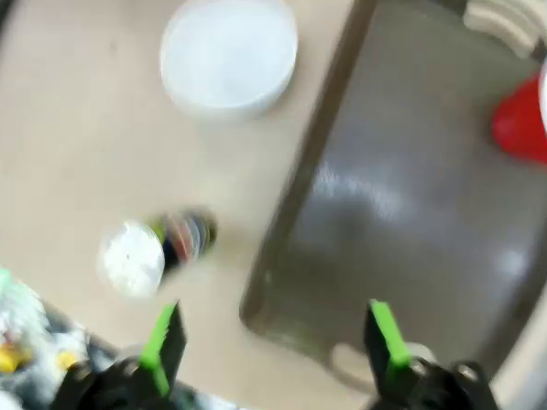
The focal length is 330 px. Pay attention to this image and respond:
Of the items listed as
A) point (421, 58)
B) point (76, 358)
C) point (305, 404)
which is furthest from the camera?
point (76, 358)

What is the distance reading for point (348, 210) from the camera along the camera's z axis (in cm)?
29.2

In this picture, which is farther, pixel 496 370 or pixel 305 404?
pixel 305 404

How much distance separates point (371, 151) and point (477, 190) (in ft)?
0.358

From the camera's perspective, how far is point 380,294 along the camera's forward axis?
0.298 m

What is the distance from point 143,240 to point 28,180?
0.281 meters

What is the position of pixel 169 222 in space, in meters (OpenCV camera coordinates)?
(-0.080, 0.013, 0.247)

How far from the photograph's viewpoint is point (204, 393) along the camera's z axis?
0.351 m

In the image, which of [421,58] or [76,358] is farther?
[76,358]

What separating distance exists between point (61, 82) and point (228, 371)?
39.4cm

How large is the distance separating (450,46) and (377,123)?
0.108 metres

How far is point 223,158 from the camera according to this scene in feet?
1.004

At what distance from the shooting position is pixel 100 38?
31.1 centimetres

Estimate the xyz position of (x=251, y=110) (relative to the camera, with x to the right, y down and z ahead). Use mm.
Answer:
(-20, -86, 295)

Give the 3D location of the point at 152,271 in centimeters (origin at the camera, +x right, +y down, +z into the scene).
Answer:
(-8.0, 4.4, 20.8)

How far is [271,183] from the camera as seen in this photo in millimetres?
302

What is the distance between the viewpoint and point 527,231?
0.264 metres

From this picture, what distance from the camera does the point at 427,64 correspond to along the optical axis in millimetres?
262

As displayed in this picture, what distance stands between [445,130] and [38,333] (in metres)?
0.828

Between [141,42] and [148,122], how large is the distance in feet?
0.295

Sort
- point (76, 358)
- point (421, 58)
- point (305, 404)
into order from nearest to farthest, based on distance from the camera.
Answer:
point (421, 58), point (305, 404), point (76, 358)

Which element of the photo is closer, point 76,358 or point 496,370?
point 496,370

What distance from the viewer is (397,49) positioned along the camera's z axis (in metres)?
0.265
